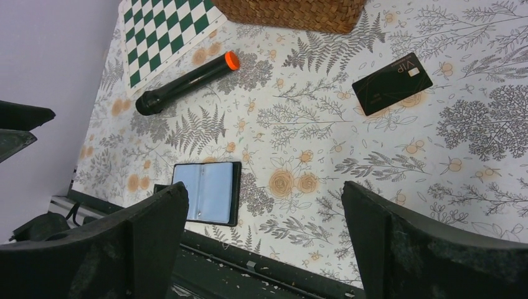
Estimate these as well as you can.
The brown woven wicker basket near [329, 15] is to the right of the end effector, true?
yes
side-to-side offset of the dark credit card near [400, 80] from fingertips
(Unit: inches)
Just about 6.8 in to the right.
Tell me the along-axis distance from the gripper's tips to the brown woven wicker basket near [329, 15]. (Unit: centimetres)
About 29.2 cm, forward only.
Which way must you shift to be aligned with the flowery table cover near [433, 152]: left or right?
My answer: right.
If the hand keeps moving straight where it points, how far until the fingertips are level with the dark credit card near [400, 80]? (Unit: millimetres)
The dark credit card near [400, 80] is 209 mm ahead.
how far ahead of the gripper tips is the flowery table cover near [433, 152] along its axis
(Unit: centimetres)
11.7 cm forward.
